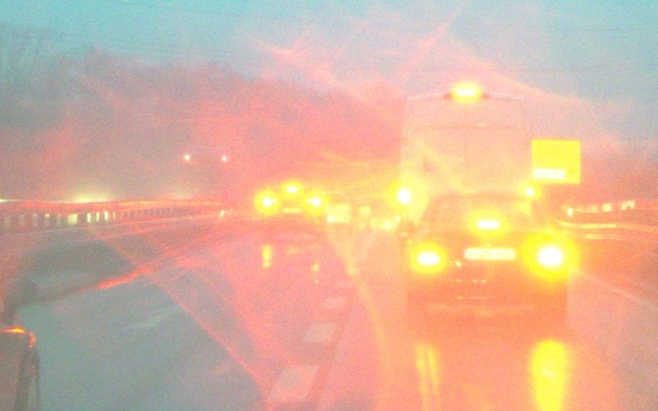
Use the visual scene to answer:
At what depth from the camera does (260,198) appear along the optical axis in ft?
215

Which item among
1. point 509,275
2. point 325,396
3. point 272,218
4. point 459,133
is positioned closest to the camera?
point 325,396

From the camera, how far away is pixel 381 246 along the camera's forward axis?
24129mm

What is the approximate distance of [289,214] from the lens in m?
65.7

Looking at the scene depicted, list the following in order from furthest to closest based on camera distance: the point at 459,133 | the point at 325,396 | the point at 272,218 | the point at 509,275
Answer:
the point at 272,218, the point at 459,133, the point at 509,275, the point at 325,396

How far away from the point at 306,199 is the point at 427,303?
41.5 metres

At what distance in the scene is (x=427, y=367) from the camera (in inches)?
949

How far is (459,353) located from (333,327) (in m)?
1.29

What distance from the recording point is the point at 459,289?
24067 mm

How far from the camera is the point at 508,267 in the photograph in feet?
78.7

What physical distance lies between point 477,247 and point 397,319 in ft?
3.52

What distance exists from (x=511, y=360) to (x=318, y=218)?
4169 centimetres

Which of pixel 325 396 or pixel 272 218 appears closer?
pixel 325 396

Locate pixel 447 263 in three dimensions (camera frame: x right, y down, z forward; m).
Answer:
(1.20, 0.59, 24.43)

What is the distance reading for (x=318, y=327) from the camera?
79.6ft

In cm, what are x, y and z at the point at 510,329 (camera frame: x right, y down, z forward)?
(180, 122, 2400)

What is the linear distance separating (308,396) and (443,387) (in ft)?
24.2

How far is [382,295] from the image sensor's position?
24.1 meters

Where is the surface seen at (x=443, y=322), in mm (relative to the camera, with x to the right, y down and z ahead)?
(1138, 1158, 24049)

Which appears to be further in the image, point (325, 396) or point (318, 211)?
point (318, 211)

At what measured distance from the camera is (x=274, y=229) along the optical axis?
65.6m

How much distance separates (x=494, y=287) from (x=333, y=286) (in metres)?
1.60

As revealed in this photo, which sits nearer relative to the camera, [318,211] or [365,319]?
[365,319]
